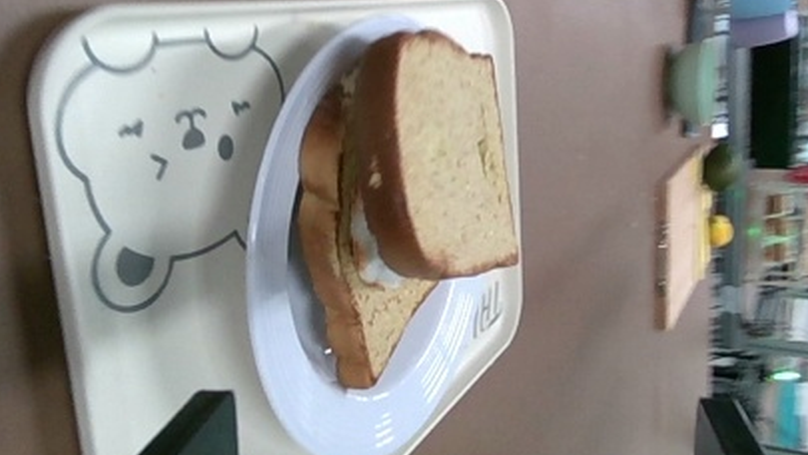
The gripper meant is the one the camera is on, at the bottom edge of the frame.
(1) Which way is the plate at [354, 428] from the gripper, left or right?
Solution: left
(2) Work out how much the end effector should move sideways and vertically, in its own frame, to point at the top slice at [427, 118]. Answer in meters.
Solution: left: 0.027 meters, then up: 0.058 meters
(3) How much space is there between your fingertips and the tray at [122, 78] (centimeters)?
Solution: roughly 19.3 centimeters
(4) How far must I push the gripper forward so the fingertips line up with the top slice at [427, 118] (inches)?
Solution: roughly 6.5 inches
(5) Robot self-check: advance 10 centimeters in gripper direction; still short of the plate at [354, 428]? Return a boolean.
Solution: true
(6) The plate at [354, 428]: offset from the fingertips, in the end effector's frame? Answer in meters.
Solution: left: 0.074 meters, then down: 0.105 meters, then forward: 0.224 meters
